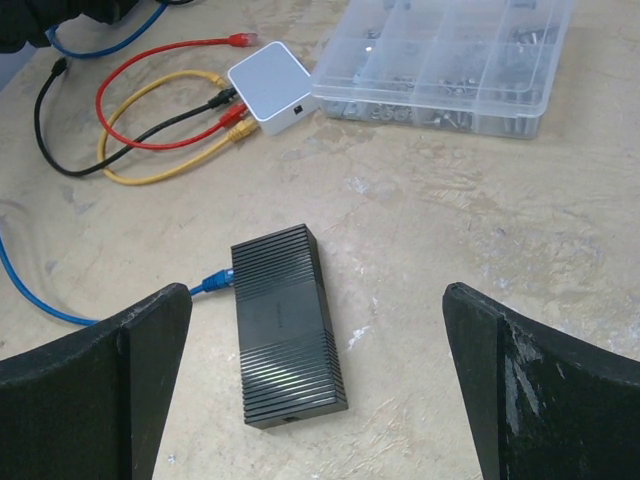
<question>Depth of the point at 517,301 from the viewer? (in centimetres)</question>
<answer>29.6 centimeters</answer>
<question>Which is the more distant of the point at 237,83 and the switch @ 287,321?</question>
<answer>the point at 237,83</answer>
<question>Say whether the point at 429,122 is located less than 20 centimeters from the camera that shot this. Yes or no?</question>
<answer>no</answer>
